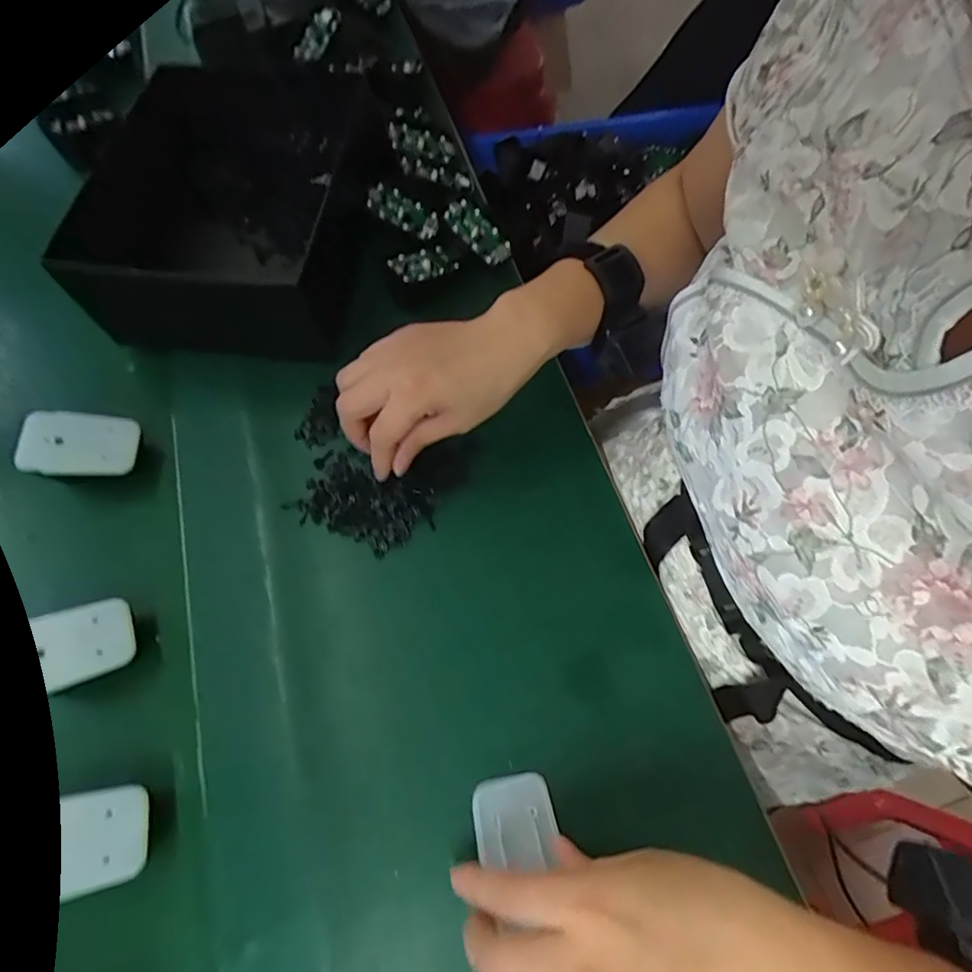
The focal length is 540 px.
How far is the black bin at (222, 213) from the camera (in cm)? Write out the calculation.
Endpoints: (44, 251), (355, 250)
Real size ≈ 25.2 cm
Size in pixels = √((355 − 44)² + (251 − 250)²) = 311 px
Distance from the camera = focal length × real size / size in pixels = 540 × 25.2 / 311 = 43.8 cm
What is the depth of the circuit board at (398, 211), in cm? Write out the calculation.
Endpoints: (367, 193), (439, 230)
Real size ≈ 7.1 cm
Size in pixels = √((439 − 367)² + (230 − 193)²) = 81 px
Distance from the camera = focal length × real size / size in pixels = 540 × 7.1 / 81 = 47.3 cm
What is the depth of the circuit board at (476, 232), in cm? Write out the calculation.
Endpoints: (449, 203), (506, 260)
Real size ≈ 7.0 cm
Size in pixels = √((506 − 449)² + (260 − 203)²) = 81 px
Distance from the camera = focal length × real size / size in pixels = 540 × 7.0 / 81 = 46.7 cm
